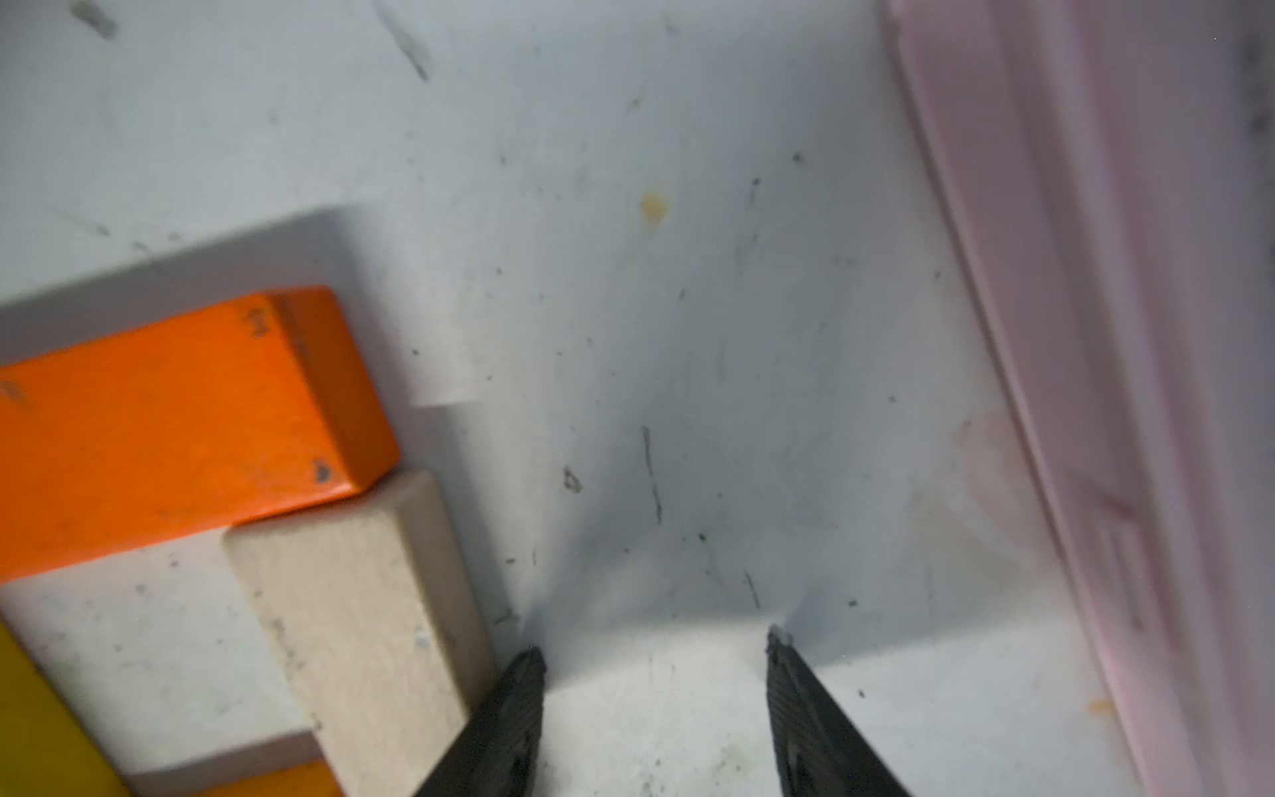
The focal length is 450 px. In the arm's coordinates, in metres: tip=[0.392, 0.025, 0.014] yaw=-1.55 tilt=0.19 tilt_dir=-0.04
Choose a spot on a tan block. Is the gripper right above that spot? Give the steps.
Tan block: at (360, 622)
Going straight down, the gripper lands at: (644, 660)
Error right in the picture: about -0.050 m
Error up in the picture: about 0.021 m
Picture right, in the arm's axes = (cos(yaw), sin(yaw)) = (cos(-1.55), sin(-1.55)) = (0.021, -1.000)
Picture up, in the arm's axes = (-sin(yaw), cos(yaw)) = (1.000, 0.021)
Move = error right * picture right + error up * picture up = -0.050 * (0.021, -1.000) + 0.021 * (1.000, 0.021) = (0.020, 0.050) m
New position = tip + move = (0.392, 0.025) + (0.020, 0.050) = (0.412, 0.075) m
Length of the move = sqrt(0.020^2 + 0.050^2) = 0.054 m
Lined up (within 0.02 m)? 0.054 >= 0.02, so no
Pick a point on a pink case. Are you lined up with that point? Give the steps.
Pink case: at (1104, 347)
Going straight down, the gripper lands at: (644, 660)
Error right in the picture: about 0.057 m
Error up in the picture: about 0.067 m
Picture right, in the arm's axes = (cos(yaw), sin(yaw)) = (cos(-1.55), sin(-1.55)) = (0.021, -1.000)
Picture up, in the arm's axes = (-sin(yaw), cos(yaw)) = (1.000, 0.021)
Move = error right * picture right + error up * picture up = 0.057 * (0.021, -1.000) + 0.067 * (1.000, 0.021) = (0.068, -0.056) m
New position = tip + move = (0.392, 0.025) + (0.068, -0.056) = (0.460, -0.031) m
Length of the move = sqrt(0.068^2 + (-0.056)^2) = 0.088 m
Lined up (within 0.02 m)? 0.088 >= 0.02, so no
